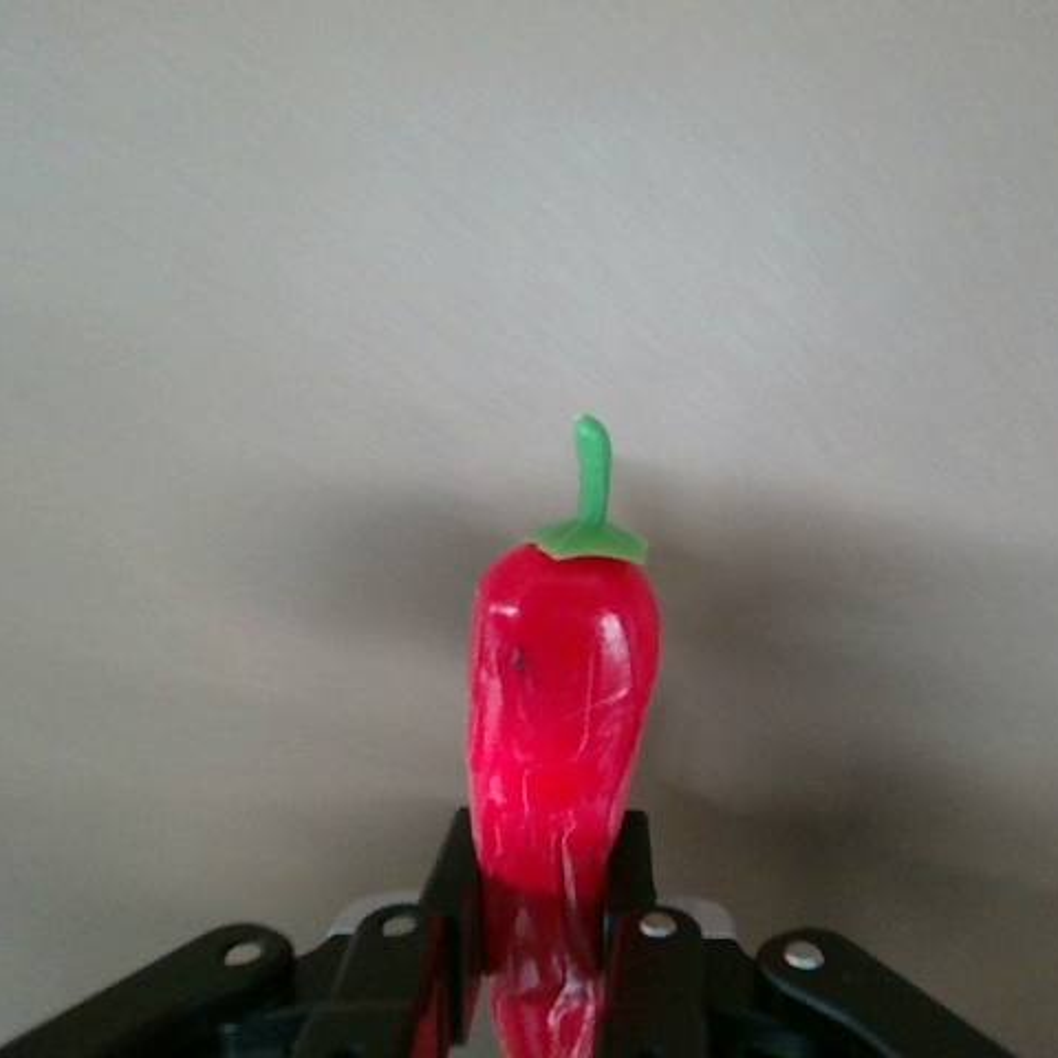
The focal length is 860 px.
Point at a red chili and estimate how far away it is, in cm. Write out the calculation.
Position in the image: (563, 662)
Opposite edges: (470, 735), (638, 739)
Apparent span = sqrt((638 - 470)^2 + (739 - 735)^2) = 168 px
Actual span: about 2.6 cm
Depth = focal length * actual span / apparent span = 860 * 2.6 / 168 = 13.3 cm
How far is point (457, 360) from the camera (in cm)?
16.5
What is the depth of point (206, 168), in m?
0.16
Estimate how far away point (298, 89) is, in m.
0.16
